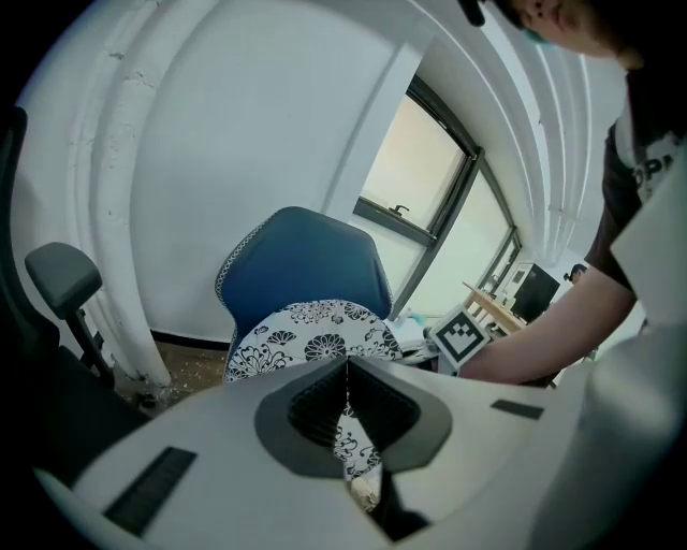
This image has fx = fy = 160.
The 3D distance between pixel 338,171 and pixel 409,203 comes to 29.0 inches.
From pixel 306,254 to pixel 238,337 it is 12.6 inches.
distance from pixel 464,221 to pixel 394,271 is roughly 33.1 inches
